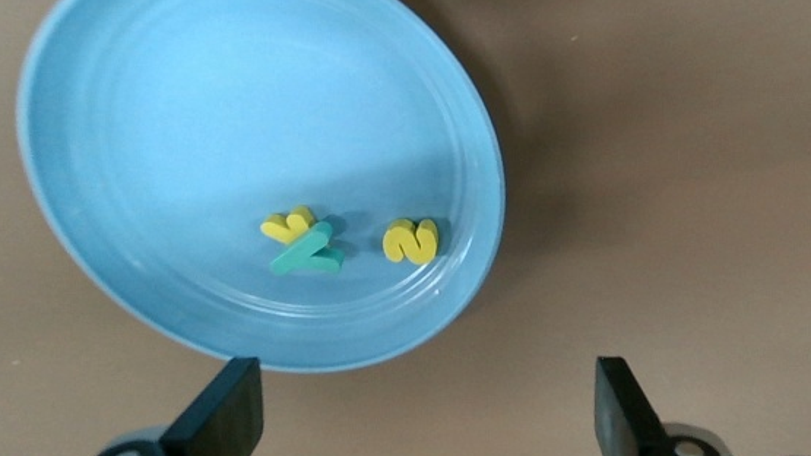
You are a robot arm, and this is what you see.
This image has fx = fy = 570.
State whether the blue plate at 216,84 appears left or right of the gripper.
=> Should be left.
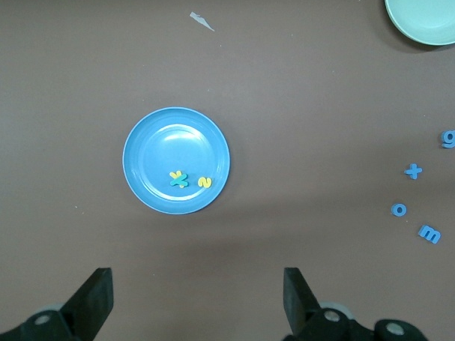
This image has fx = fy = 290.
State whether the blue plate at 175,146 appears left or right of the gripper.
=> Should be left.
